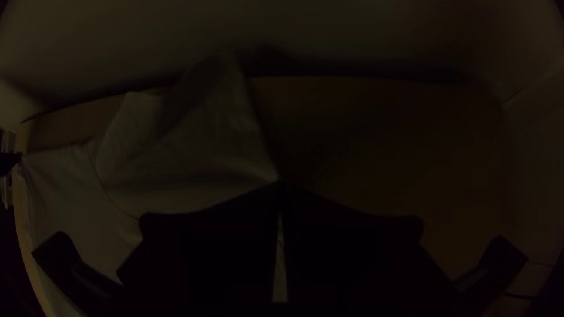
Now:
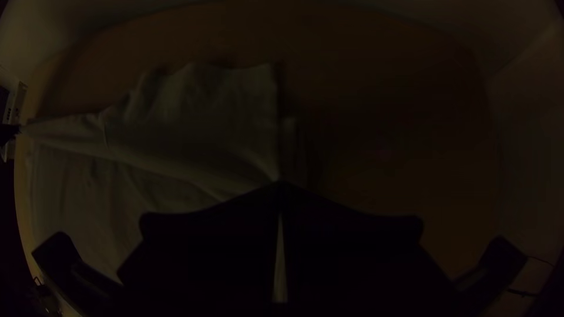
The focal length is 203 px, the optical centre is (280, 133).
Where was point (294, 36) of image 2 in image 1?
[288, 154]
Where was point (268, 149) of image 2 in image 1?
moved
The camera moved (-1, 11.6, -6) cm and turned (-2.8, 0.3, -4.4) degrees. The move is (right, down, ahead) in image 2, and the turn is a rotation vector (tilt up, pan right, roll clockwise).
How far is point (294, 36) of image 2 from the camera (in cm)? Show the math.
In image 1: (288, 154)
Lens distortion: too large to triangulate
Estimated depth ≈ 20.6 cm
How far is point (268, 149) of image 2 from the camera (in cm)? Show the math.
In image 1: it moved, so can't triangulate
Estimated depth ≈ 14.6 cm
